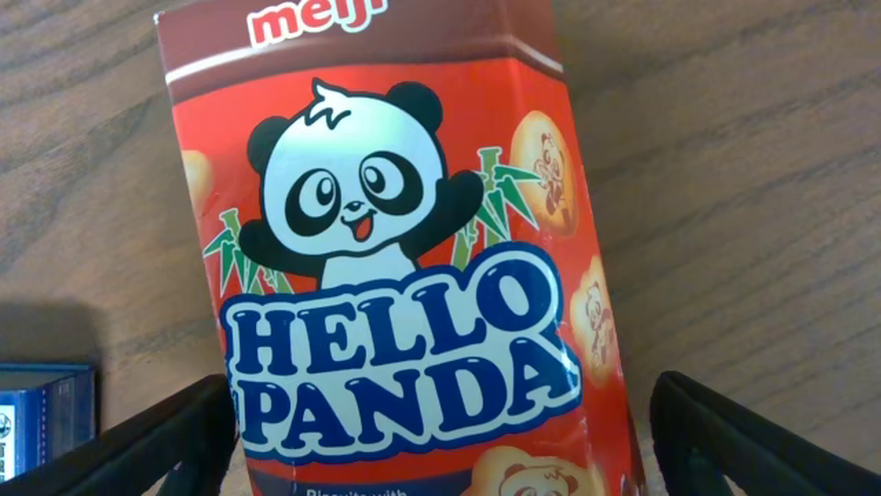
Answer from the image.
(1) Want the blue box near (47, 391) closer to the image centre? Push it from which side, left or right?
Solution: left
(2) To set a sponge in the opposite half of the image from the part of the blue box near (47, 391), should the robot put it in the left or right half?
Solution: right
